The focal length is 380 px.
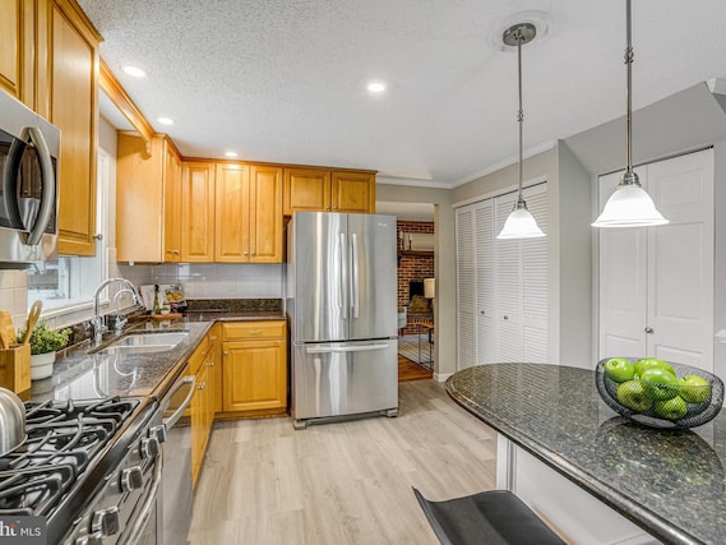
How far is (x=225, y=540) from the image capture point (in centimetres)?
190

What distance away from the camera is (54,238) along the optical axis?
1215 mm

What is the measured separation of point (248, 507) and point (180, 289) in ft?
7.40

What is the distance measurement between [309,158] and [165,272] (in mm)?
1777

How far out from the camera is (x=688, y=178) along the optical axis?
8.19 feet

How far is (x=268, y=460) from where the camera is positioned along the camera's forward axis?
8.87 feet

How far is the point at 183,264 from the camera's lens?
12.5 feet

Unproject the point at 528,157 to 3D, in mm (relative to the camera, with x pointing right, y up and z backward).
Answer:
(1445, 999, -3338)

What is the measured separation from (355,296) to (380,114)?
1.53m

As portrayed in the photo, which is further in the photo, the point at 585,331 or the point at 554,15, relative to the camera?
the point at 585,331

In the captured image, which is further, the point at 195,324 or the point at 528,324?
the point at 528,324

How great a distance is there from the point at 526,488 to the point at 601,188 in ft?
8.52

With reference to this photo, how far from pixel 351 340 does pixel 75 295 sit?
200 centimetres

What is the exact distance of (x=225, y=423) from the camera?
10.9 ft

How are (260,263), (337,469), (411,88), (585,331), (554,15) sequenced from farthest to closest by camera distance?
1. (260,263)
2. (585,331)
3. (337,469)
4. (411,88)
5. (554,15)

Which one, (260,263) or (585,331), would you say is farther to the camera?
(260,263)

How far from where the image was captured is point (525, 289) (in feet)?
11.4

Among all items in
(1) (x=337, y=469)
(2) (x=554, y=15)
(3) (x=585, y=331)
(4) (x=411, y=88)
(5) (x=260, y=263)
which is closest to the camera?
(2) (x=554, y=15)

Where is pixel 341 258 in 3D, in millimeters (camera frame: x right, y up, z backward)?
(-187, 121, -3340)

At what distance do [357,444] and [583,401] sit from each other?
2.07 meters

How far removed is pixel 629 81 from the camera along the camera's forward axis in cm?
115

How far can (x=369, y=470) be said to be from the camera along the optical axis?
2566 mm

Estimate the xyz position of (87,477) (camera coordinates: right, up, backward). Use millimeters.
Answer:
(-605, -452, -851)
